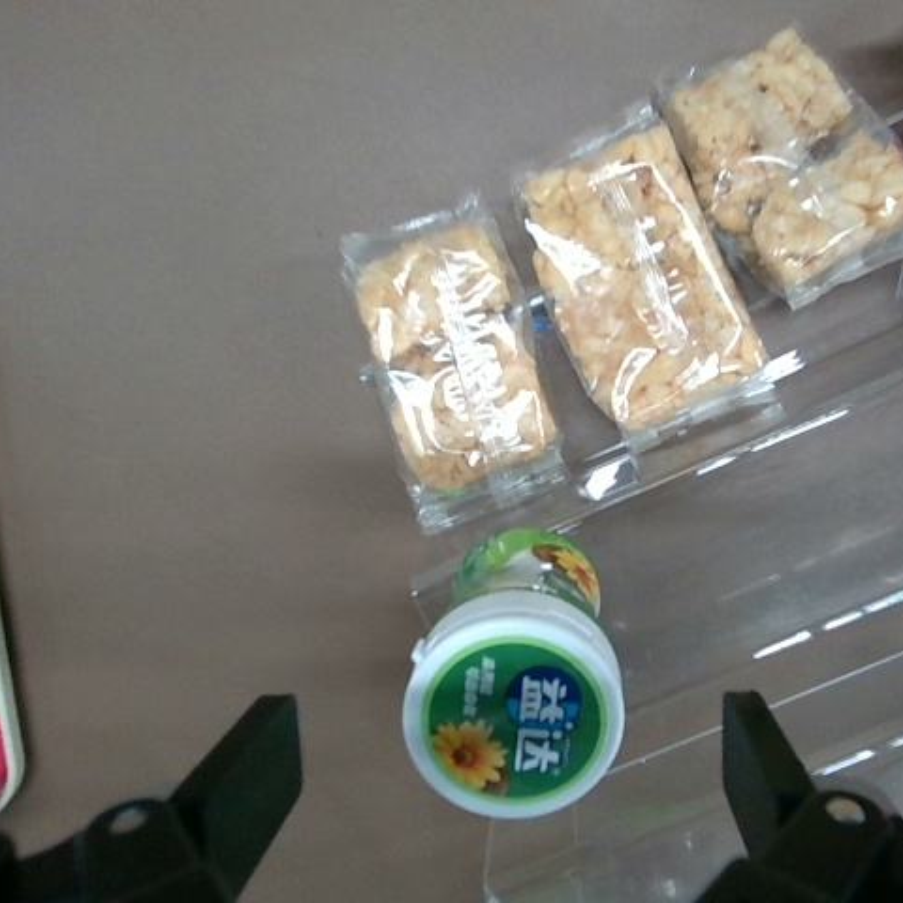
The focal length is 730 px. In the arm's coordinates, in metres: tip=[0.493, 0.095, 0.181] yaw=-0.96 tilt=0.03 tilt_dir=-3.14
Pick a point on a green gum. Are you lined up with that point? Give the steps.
Green gum: at (512, 700)
Spot straight below the gripper: (524, 663)
Offset right in the picture: about -0.003 m
Offset up in the picture: about -0.009 m
Picture right, in the arm's axes = (cos(yaw), sin(yaw)) = (cos(-0.96), sin(-0.96)) = (0.574, -0.819)
Picture up, in the arm's axes = (-sin(yaw), cos(yaw)) = (0.819, 0.574)
Move = offset right * picture right + offset up * picture up = -0.003 * (0.574, -0.819) + (-0.009) * (0.819, 0.574) = (-0.009, -0.003) m
Target = tip + move = (0.493, 0.095) + (-0.009, -0.003) = (0.484, 0.092) m
Length of the move = sqrt((-0.009)^2 + (-0.003)^2) = 0.009 m
Lined up (within 0.02 m)? 0.009 < 0.02, so yes
